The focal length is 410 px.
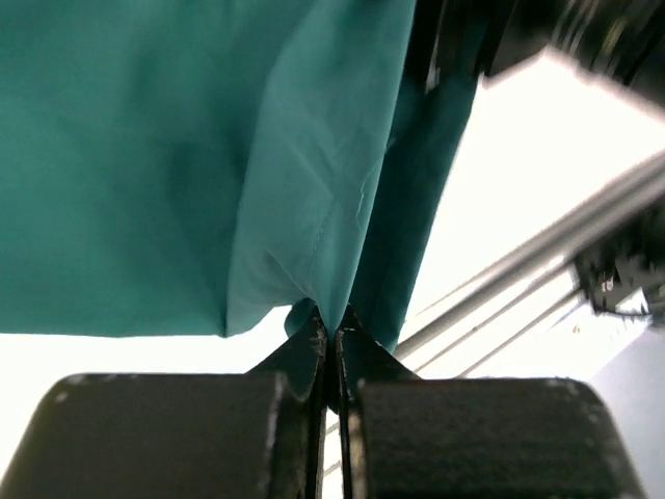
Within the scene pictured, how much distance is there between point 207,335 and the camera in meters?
0.272

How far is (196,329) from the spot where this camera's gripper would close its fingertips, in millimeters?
149

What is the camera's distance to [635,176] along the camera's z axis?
0.411 m

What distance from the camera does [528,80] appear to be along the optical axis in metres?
0.355

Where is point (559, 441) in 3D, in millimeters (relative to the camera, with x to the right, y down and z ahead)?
(18, 15, 32)

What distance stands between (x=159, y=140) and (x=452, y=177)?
0.223 meters

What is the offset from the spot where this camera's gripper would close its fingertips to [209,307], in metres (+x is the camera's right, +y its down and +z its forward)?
(-0.078, 0.022, 0.113)

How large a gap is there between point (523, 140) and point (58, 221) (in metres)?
0.354

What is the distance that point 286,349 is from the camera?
3.71 inches

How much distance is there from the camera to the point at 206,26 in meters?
0.239

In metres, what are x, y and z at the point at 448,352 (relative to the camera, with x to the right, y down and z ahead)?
(0.099, 0.092, 0.349)

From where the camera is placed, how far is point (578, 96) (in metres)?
0.375

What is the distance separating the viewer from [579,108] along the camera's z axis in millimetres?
377

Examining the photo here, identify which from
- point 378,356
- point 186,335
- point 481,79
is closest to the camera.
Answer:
point 378,356

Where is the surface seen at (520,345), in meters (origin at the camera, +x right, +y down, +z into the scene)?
(0.172, 0.092, 0.371)

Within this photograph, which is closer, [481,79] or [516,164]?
[481,79]

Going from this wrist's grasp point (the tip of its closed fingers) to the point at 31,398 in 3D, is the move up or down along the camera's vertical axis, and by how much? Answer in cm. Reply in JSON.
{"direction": "down", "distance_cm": 7.7}

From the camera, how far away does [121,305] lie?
0.244 meters

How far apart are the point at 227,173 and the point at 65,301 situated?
0.393 feet

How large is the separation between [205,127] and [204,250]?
0.074 m

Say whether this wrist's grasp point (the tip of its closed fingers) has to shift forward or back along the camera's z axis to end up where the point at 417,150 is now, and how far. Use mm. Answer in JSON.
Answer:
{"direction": "forward", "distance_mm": 83}

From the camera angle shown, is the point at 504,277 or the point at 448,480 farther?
the point at 504,277

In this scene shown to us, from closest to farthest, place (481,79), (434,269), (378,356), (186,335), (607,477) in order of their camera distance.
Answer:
1. (607,477)
2. (378,356)
3. (481,79)
4. (186,335)
5. (434,269)

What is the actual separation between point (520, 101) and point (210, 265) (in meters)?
0.292

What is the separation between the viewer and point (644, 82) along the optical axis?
16.7 centimetres

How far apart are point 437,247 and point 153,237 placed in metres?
0.215

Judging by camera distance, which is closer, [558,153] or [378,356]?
[378,356]
